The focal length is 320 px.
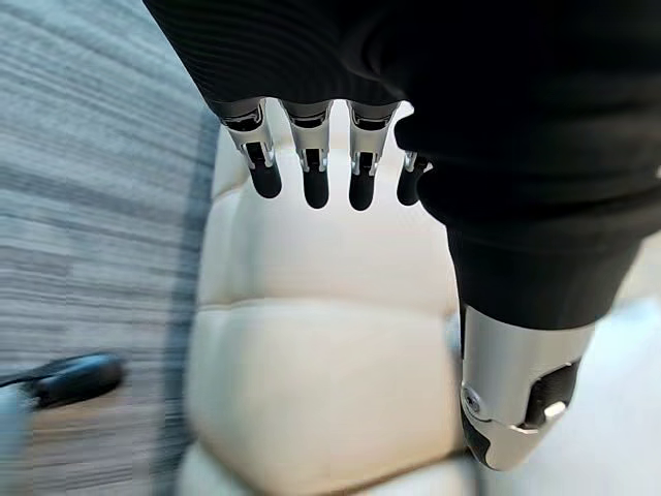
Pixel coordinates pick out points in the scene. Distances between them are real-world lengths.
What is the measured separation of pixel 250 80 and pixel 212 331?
1.345ft

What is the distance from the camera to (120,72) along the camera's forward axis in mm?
610

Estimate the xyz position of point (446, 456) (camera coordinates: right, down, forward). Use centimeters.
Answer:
(14.7, 25.8, 43.9)

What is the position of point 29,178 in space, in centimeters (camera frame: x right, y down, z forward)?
(-48.7, -13.9, 50.6)

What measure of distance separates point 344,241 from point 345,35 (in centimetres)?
31.5

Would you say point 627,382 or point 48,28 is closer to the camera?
point 627,382

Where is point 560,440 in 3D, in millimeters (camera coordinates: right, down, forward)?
(272, 213, 395)

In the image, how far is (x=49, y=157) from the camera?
1.725 ft

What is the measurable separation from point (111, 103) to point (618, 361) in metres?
0.91

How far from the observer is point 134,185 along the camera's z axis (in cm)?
59.5

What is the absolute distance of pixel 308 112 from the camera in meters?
0.12

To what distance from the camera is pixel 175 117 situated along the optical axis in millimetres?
657

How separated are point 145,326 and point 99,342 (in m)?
0.07

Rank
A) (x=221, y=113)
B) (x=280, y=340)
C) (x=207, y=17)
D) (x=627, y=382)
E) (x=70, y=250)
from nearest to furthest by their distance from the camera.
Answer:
(x=207, y=17), (x=221, y=113), (x=280, y=340), (x=627, y=382), (x=70, y=250)

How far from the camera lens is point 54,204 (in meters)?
0.52

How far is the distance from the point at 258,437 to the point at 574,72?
361mm

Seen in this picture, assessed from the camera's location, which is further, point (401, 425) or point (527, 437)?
point (401, 425)

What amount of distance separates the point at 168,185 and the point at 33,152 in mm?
199

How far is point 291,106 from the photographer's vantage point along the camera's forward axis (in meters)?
0.11

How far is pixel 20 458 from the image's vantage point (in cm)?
44.7

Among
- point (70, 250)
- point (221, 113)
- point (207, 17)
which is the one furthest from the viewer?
point (70, 250)

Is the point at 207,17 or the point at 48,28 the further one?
the point at 48,28

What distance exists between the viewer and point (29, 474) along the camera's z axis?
0.45 metres
